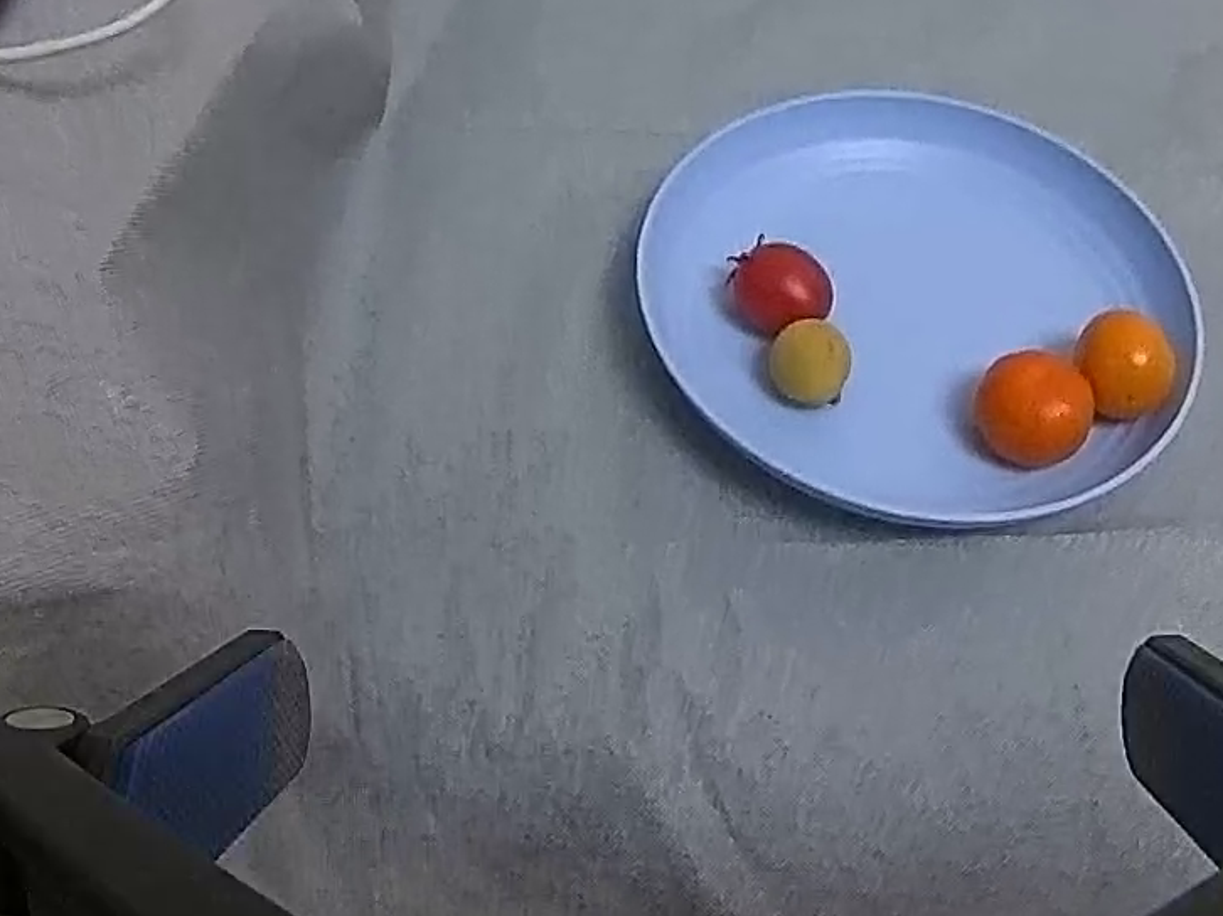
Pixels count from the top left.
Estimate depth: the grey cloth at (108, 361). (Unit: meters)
About 0.252 meters.
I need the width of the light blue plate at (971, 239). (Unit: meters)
About 0.191 meters.
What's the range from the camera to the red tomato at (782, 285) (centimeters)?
About 40.8 centimeters.
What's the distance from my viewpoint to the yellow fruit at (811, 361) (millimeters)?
About 394 millimeters.
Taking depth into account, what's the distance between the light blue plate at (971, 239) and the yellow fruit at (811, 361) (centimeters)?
About 9.6 centimeters.
